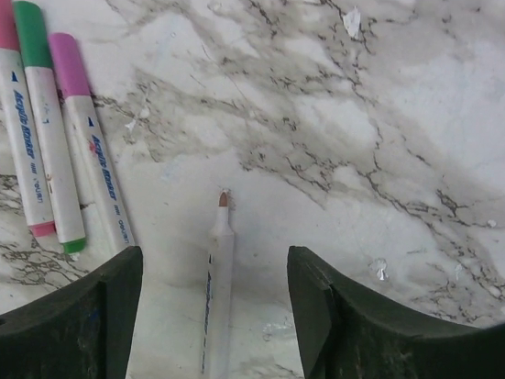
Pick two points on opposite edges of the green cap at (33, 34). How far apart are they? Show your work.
Real size ≈ 1.2 cm
Endpoints: (20, 37), (46, 32)
Size in the image = √((46 − 20)² + (37 − 32)²) = 26 px
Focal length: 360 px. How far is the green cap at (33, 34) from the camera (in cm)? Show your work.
Distance = focal length × real size ÷ size in the image = 360 × 1.2 ÷ 26 = 16.6 cm
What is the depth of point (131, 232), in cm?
18.8
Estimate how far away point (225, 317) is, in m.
0.188
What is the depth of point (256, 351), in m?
0.195
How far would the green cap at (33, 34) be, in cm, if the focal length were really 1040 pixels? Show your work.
Distance = focal length × real size ÷ size in the image = 1040 × 1.2 ÷ 26 = 48.0 cm
